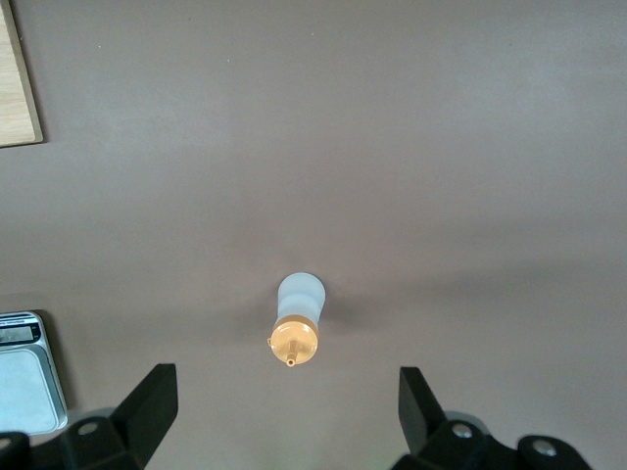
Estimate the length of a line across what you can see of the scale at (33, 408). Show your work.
Physical size ≈ 19.7 cm
Edge pixels: (33, 312), (33, 434)
Apparent size = 434 − 312 = 122 px
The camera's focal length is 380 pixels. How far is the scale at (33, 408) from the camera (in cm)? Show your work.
Distance from the camera = focal length × physical size / apparent size = 380 × 19.7 / 122 = 61.4 cm
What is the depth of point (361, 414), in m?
0.619
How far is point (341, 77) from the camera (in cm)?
51.0
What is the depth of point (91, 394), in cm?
62.1
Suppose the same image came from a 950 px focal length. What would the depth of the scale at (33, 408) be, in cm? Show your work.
Distance from the camera = focal length × physical size / apparent size = 950 × 19.7 / 122 = 153.4 cm
